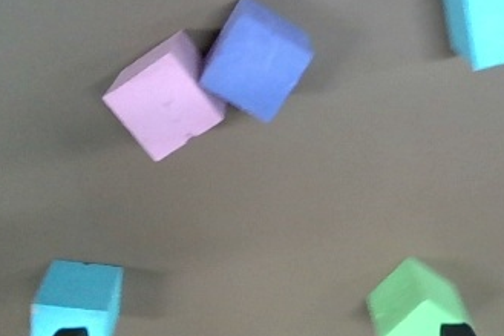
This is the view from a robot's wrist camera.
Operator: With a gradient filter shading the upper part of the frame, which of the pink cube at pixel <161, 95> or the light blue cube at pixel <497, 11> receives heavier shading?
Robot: the light blue cube
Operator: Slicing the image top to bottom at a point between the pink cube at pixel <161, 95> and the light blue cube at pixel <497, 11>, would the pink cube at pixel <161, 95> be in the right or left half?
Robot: left
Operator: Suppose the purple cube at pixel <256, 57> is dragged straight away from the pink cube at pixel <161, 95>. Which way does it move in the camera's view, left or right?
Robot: right
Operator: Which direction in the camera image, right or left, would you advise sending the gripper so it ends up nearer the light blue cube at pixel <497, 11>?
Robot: right
